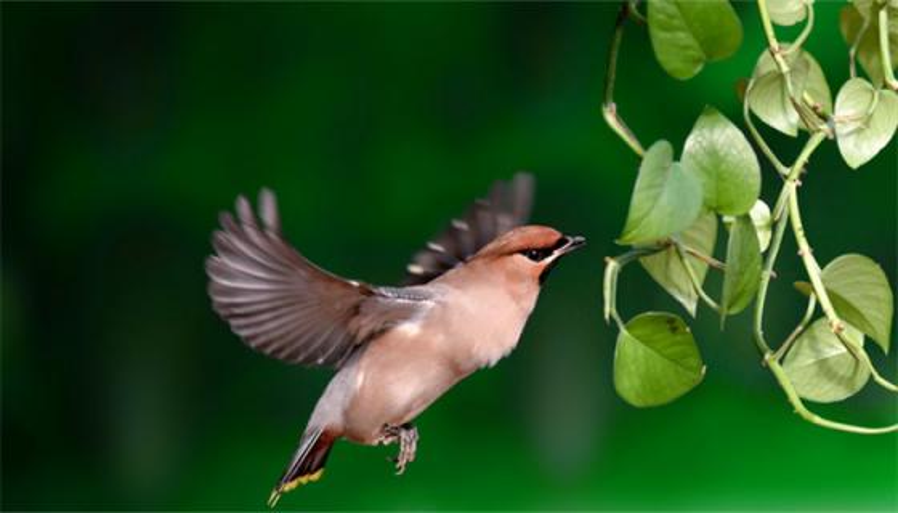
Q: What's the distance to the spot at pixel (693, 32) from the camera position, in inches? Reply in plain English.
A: The depth of the spot at pixel (693, 32) is 27.8 inches.
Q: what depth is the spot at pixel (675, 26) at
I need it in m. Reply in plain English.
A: Looking through the camera, the spot at pixel (675, 26) is about 0.707 metres away.
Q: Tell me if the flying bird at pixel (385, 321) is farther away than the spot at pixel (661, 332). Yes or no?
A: yes
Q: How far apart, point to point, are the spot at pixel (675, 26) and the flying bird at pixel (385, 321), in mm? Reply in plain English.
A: In the real scene, the spot at pixel (675, 26) and the flying bird at pixel (385, 321) are separated by 262 millimetres, point to point.
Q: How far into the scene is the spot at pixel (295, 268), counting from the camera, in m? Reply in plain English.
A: Along the camera's viewing axis, the spot at pixel (295, 268) is 0.886 metres out.
